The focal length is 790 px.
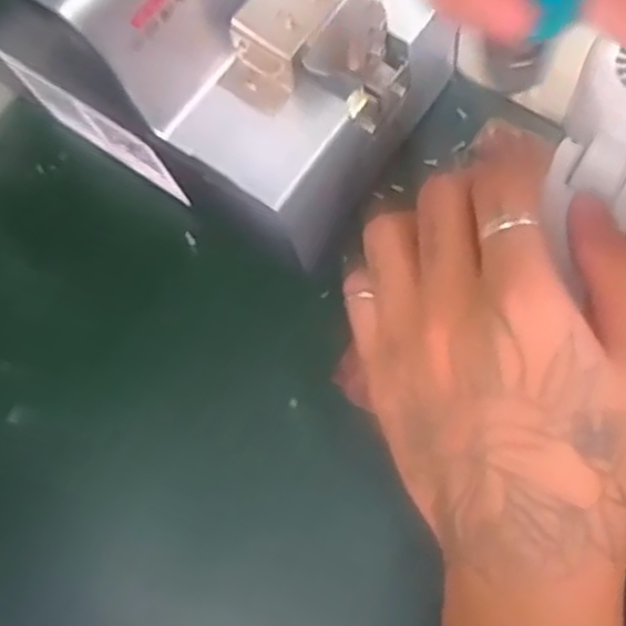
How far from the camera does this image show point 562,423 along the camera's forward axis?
0.231m

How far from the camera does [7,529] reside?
1.124ft

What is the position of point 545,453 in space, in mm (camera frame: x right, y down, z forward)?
(70, 41, 233)

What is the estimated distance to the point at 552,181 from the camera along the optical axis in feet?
0.939

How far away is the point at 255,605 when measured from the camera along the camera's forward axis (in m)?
0.337

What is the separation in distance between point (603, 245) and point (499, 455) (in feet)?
0.268

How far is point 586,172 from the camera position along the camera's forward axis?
0.292 m

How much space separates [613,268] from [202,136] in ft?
0.501

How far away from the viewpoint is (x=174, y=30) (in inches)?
11.54

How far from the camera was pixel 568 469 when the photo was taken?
232mm

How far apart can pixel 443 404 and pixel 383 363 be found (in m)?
0.030

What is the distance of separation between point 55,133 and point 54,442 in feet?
0.452

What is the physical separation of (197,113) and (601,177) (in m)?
0.154

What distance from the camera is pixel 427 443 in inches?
10.08

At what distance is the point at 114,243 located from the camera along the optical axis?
383mm

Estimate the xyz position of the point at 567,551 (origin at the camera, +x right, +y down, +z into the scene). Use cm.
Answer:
(7.7, 7.0, 23.5)

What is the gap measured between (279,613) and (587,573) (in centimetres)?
14.2

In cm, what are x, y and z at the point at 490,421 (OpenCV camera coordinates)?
(5.5, 3.2, 23.7)
